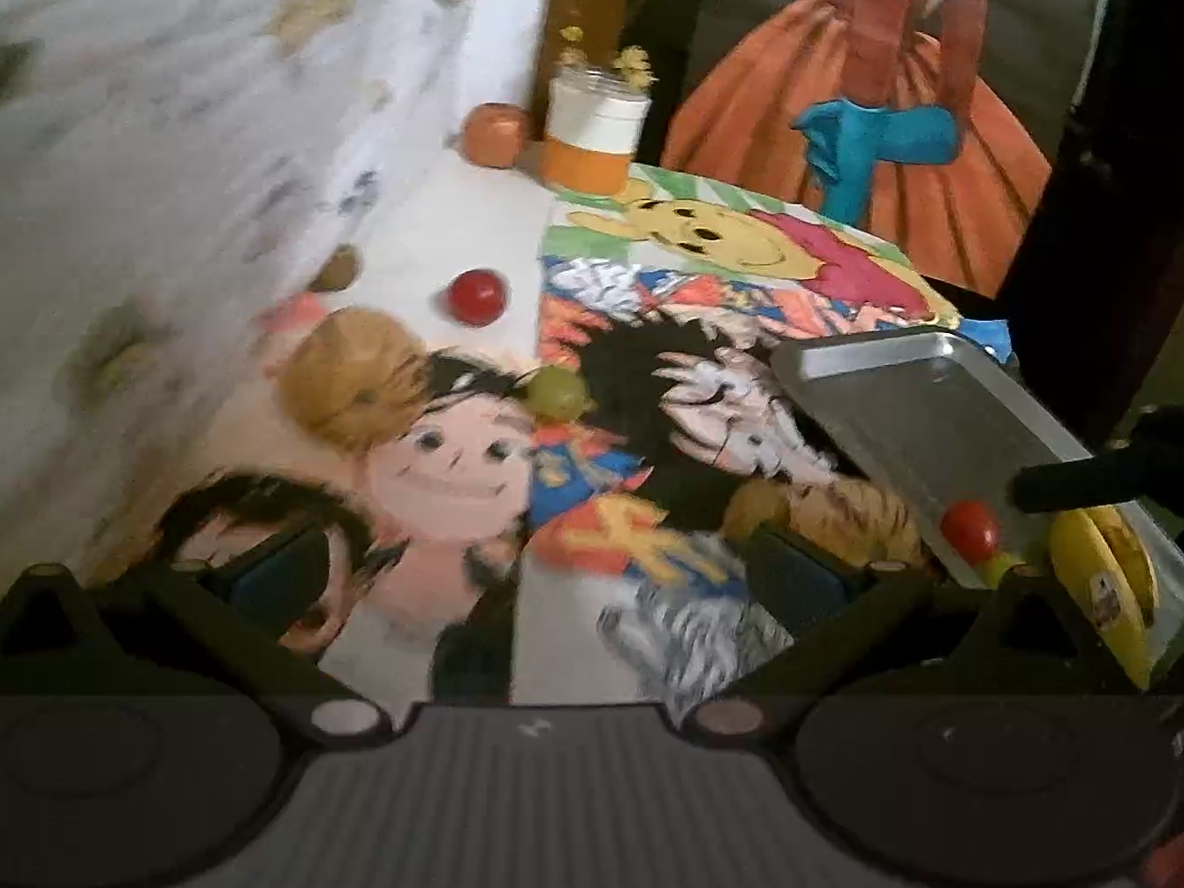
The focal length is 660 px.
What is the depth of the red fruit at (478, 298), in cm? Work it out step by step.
Actual span ≈ 3.1 cm
Endpoints: (446, 298), (506, 298)
Apparent span = 506 - 446 = 60 px
Depth = focal length * actual span / apparent span = 660 * 3.1 / 60 = 34.1 cm
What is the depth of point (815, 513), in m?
0.208
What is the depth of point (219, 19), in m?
0.140
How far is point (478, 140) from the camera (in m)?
0.554
